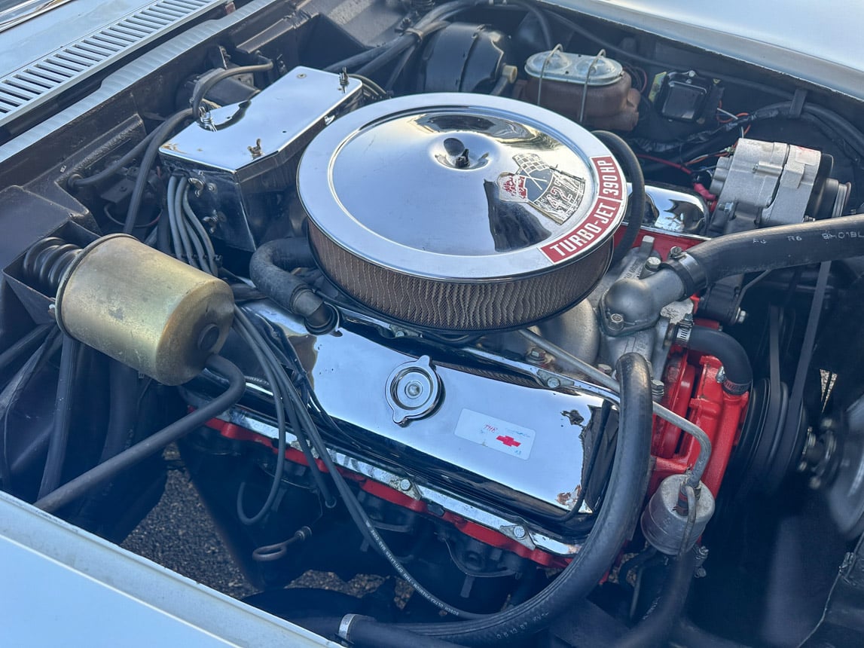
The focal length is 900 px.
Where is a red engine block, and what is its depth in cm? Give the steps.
Position in the image: (665, 444)
Opposite edges: (212, 427), (743, 418)
Span in the image = √((743 - 212)² + (427 - 418)²) = 531 px
True span ≈ 59.1 cm
Depth = focal length × true span / span in the image = 900 × 59.1 / 531 = 100.2 cm
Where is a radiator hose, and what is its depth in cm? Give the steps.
Position in the image: (725, 356)
Opposite edges: (698, 327), (749, 388)
Span in the image = √((749 - 698)² + (388 - 327)²) = 80 px
True span ≈ 8.8 cm
Depth = focal length × true span / span in the image = 900 × 8.8 / 80 = 99.0 cm
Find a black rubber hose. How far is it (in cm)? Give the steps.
Position in the image: (152, 440)
Opposite edges: (47, 511), (244, 377)
Span in the image = √((244 - 47)² + (511 - 377)²) = 238 px
True span ≈ 23.6 cm
Depth = focal length × true span / span in the image = 900 × 23.6 / 238 = 89.2 cm
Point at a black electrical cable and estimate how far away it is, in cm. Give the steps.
Position in the image: (253, 340)
Opposite edges: (181, 180), (328, 506)
Span in the image = √((328 - 181)² + (506 - 180)²) = 358 px
True span ≈ 40.9 cm
Depth = focal length × true span / span in the image = 900 × 40.9 / 358 = 102.8 cm
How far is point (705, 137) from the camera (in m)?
1.39
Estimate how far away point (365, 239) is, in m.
0.88
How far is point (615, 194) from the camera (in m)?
0.94
